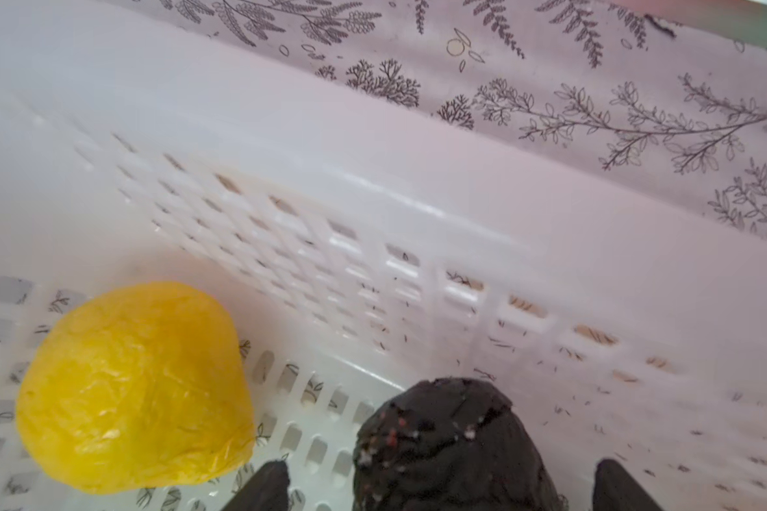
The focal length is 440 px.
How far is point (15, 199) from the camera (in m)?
0.105
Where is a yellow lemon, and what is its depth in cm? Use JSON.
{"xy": [133, 410], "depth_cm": 10.3}
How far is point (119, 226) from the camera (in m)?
0.121
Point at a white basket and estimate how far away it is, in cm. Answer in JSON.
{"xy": [60, 150], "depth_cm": 9.4}
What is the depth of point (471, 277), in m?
0.068
